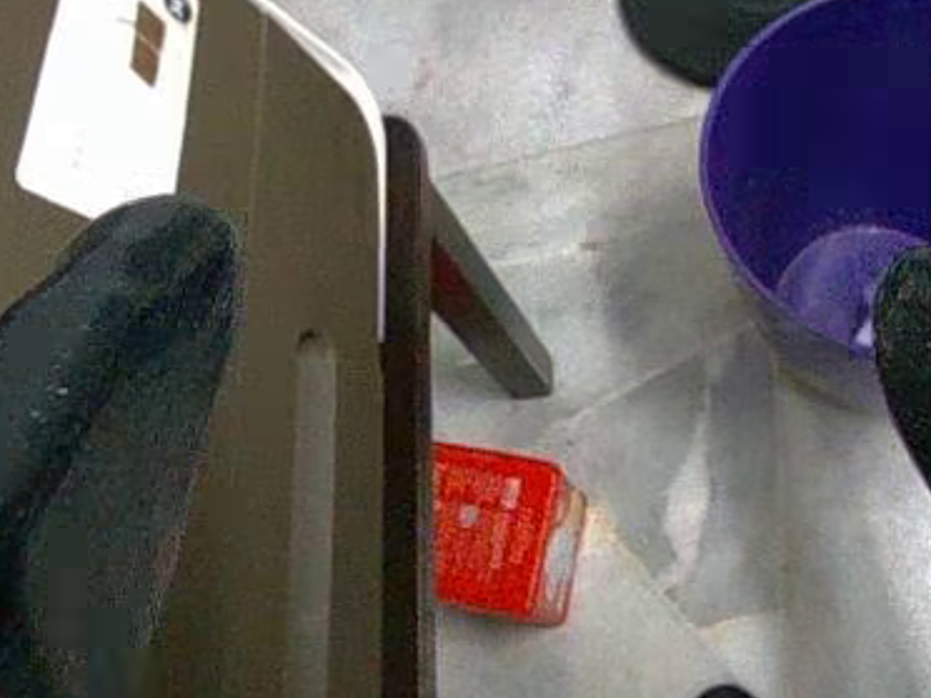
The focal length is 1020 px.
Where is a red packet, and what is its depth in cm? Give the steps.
Pixel: (501, 531)
Edge pixels: (488, 614), (514, 454)
Apparent span = √((514 - 488)² + (614 - 454)²) = 162 px
Actual span ≈ 11.5 cm
Depth = focal length × actual span / apparent span = 1020 × 11.5 / 162 = 72.4 cm
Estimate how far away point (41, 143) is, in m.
0.279
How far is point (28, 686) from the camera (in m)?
0.063
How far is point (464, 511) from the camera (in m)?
0.761
